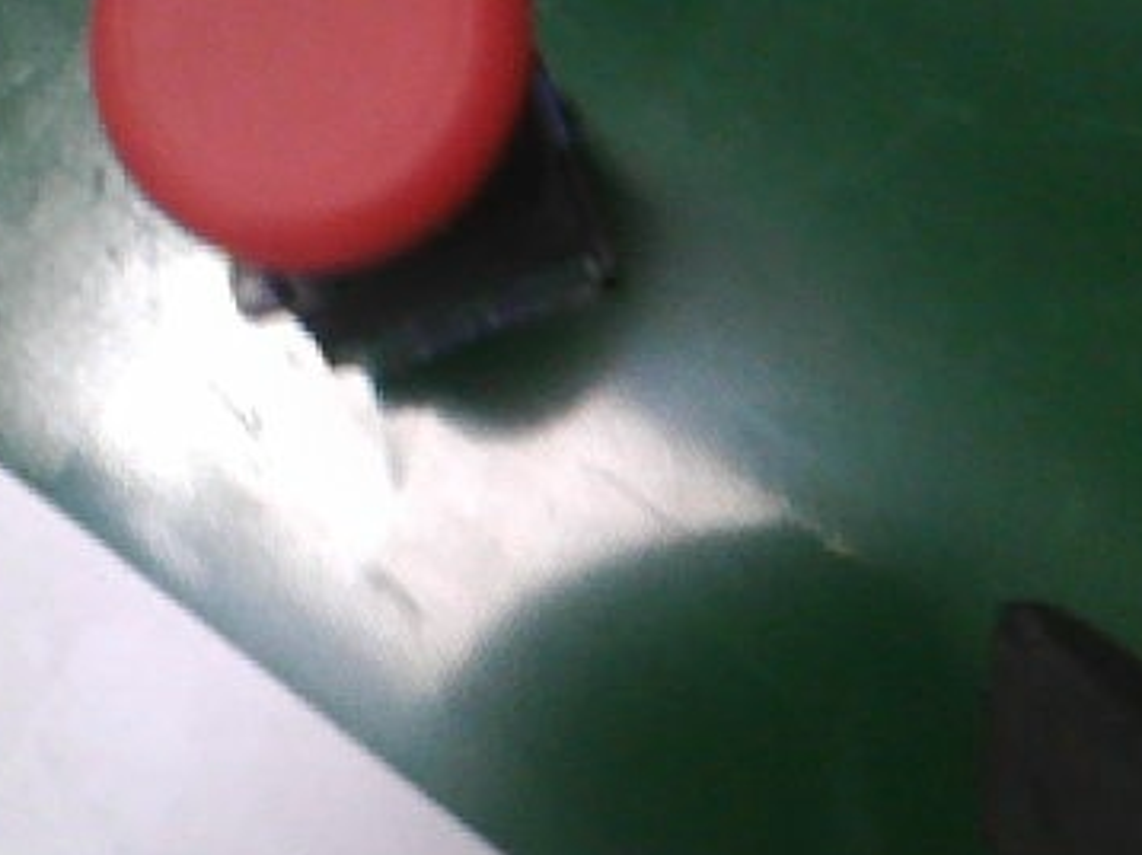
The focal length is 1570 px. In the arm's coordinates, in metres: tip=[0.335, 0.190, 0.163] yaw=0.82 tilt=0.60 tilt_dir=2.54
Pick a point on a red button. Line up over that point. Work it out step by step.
Red button: pixel (311, 36)
Where the gripper would land: (552, 729)
Error right in the picture ≈ -0.010 m
Error up in the picture ≈ 0.052 m
Picture right, in the arm's axes = (cos(yaw), sin(yaw)) = (cos(0.82), sin(0.82)) = (0.682, 0.731)
Picture up, in the arm's axes = (-sin(yaw), cos(yaw)) = (-0.731, 0.682)
Move = error right × picture right + error up × picture up = -0.010 × (0.682, 0.731) + 0.052 × (-0.731, 0.682) = (-0.045, 0.028) m
New position = tip + move = (0.335, 0.190) + (-0.045, 0.028) = (0.290, 0.218) m
Length of the move = √((-0.045)² + 0.028²) = 0.053 m
Already lined up (within 0.02 m)? 0.053 ≥ 0.02, so no
